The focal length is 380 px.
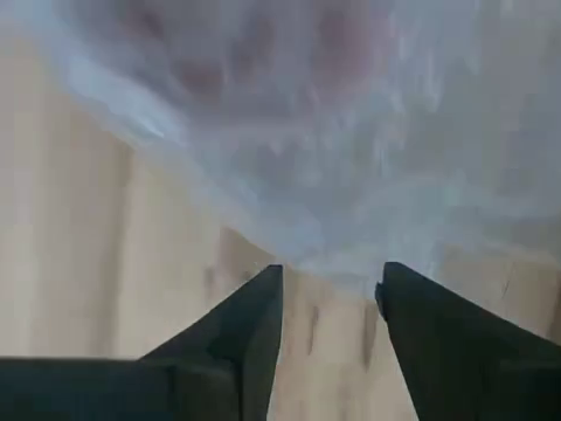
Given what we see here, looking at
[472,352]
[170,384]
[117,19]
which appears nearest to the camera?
[170,384]

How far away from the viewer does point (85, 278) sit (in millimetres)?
209

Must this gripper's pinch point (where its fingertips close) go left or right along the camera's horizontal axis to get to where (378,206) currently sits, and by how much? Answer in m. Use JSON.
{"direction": "right", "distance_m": 0.043}

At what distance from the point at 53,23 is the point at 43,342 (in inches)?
6.50

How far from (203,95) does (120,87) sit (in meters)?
0.039

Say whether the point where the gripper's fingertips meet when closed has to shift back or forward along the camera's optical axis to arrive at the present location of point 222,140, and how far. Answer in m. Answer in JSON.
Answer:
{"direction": "forward", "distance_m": 0.091}

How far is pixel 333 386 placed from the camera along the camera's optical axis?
0.257 meters

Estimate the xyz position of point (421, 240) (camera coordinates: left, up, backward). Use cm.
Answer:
(-9.0, -1.9, -23.7)

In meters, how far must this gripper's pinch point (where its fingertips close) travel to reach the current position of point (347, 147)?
0.115

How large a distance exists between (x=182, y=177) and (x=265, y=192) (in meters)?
0.045

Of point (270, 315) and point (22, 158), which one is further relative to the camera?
point (22, 158)

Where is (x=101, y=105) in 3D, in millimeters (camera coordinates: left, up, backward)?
(87, 51, -187)

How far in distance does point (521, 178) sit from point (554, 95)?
0.053 m

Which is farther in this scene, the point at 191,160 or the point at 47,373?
the point at 191,160

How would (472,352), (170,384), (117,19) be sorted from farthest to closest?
1. (117,19)
2. (472,352)
3. (170,384)

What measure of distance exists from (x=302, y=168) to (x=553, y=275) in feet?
0.685

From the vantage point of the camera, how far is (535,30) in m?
0.211

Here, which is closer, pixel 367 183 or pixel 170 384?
pixel 170 384

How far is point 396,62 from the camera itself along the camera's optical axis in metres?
0.201

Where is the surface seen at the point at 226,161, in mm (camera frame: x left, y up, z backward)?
(29, 26, -204)

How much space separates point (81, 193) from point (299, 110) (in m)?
0.120

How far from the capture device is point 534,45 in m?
0.213

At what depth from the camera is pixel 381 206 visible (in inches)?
8.81

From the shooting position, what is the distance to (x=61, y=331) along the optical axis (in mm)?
214

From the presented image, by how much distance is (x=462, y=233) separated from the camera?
0.242 meters

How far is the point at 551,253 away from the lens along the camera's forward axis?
10.23 inches

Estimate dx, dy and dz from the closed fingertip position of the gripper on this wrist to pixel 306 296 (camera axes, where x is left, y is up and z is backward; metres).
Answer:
(-0.002, -0.034, -0.127)
